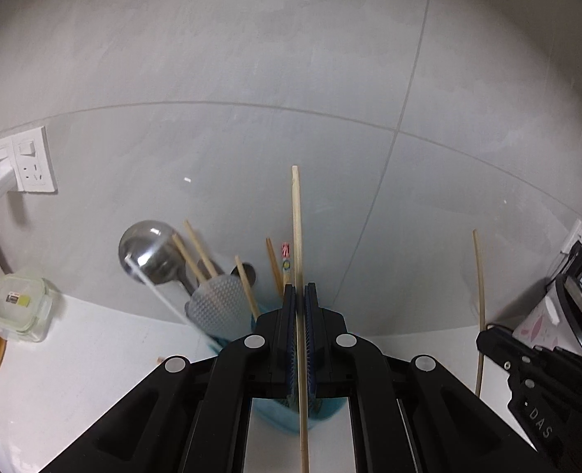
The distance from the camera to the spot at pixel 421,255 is 12 in.
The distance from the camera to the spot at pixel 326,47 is 6 in.
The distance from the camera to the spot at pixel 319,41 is 6 in.
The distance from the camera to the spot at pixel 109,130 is 7 in.
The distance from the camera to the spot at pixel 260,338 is 3 in.
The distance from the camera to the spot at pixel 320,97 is 7 in.
